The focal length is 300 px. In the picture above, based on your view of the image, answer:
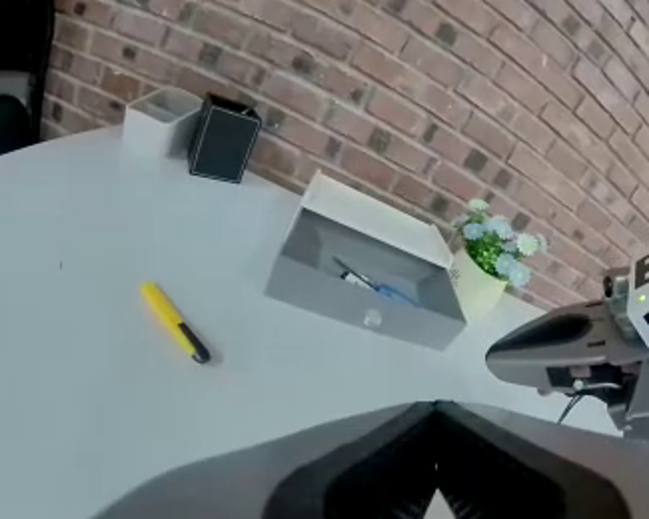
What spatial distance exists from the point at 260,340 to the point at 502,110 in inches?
22.46

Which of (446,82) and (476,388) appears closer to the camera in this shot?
(476,388)

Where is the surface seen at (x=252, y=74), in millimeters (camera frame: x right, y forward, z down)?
(-150, 528, -336)

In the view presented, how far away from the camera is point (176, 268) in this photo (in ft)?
1.06

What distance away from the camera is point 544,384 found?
17.3cm

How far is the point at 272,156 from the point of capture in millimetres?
597

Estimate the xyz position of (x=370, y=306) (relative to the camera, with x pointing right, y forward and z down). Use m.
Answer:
(0.049, 0.333, 0.052)

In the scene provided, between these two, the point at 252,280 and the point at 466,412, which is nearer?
the point at 466,412

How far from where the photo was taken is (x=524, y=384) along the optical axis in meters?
0.19

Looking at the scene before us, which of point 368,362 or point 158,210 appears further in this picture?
point 158,210

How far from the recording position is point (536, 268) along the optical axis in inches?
24.71

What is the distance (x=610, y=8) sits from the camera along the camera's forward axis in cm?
31.3

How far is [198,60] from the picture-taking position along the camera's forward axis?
1.731 feet

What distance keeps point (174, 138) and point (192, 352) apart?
0.41 meters

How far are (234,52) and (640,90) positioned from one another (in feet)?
2.85

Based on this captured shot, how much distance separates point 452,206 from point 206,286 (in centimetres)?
49.1

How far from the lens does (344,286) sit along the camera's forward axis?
1.053 feet

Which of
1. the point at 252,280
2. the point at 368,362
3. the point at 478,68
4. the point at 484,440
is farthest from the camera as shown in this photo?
the point at 478,68

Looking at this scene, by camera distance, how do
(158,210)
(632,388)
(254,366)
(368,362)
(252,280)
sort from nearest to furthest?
1. (632,388)
2. (254,366)
3. (368,362)
4. (252,280)
5. (158,210)

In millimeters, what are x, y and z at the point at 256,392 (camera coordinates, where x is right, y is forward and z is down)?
(-58, 244, 106)

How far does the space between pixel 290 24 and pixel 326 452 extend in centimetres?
61.8

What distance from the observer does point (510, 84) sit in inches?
17.67

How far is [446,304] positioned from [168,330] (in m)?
0.32
